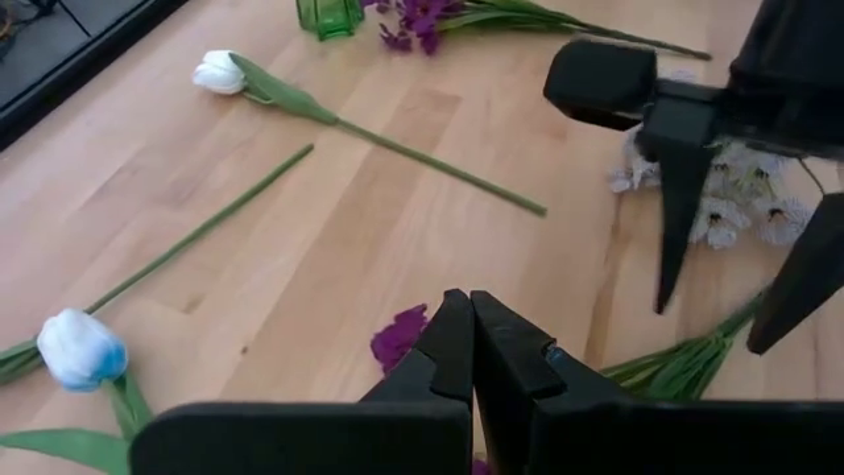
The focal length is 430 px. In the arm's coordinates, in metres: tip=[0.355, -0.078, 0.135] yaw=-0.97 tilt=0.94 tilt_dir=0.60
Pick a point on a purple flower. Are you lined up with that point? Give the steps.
Purple flower: pixel (393, 341)
Where the gripper would land if lowered straight down: (444, 428)
Error right in the image ≈ -0.029 m
Error up in the image ≈ 0.046 m
Image right, in the arm's axes = (cos(yaw), sin(yaw)) = (cos(-0.97), sin(-0.97)) = (0.565, -0.825)
Image up, in the arm's axes = (-sin(yaw), cos(yaw)) = (0.825, 0.565)
Move = error right * image right + error up * image up = -0.029 * (0.565, -0.825) + 0.046 * (0.825, 0.565) = (0.022, 0.050) m
New position = tip + move = (0.355, -0.078) + (0.022, 0.050) = (0.377, -0.028) m
Distance to move = sqrt(0.022^2 + 0.050^2) = 0.055 m
Lined up (within 0.02 m)? 0.055 >= 0.02, so no
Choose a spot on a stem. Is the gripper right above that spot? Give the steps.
Stem: pixel (359, 131)
Where the gripper would land if lowered straight down: (444, 428)
Error right in the image ≈ -0.065 m
Error up in the image ≈ 0.227 m
Image right, in the arm's axes = (cos(yaw), sin(yaw)) = (cos(-0.97), sin(-0.97)) = (0.565, -0.825)
Image up, in the arm's axes = (-sin(yaw), cos(yaw)) = (0.825, 0.565)
Move = error right * image right + error up * image up = -0.065 * (0.565, -0.825) + 0.227 * (0.825, 0.565) = (0.151, 0.182) m
New position = tip + move = (0.355, -0.078) + (0.151, 0.182) = (0.506, 0.104) m
Distance to move = sqrt(0.151^2 + 0.182^2) = 0.236 m
Lined up (within 0.02 m)? 0.236 >= 0.02, so no
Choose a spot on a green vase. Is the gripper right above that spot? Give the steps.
Green vase: pixel (330, 27)
Where the gripper would land if lowered straight down: (444, 428)
Error right in the image ≈ -0.106 m
Error up in the image ≈ 0.364 m
Image right, in the arm's axes = (cos(yaw), sin(yaw)) = (cos(-0.97), sin(-0.97)) = (0.565, -0.825)
Image up, in the arm's axes = (-sin(yaw), cos(yaw)) = (0.825, 0.565)
Move = error right * image right + error up * image up = -0.106 * (0.565, -0.825) + 0.364 * (0.825, 0.565) = (0.240, 0.293) m
New position = tip + move = (0.355, -0.078) + (0.240, 0.293) = (0.595, 0.215) m
Distance to move = sqrt(0.240^2 + 0.293^2) = 0.379 m
Lined up (within 0.02 m)? 0.379 >= 0.02, so no
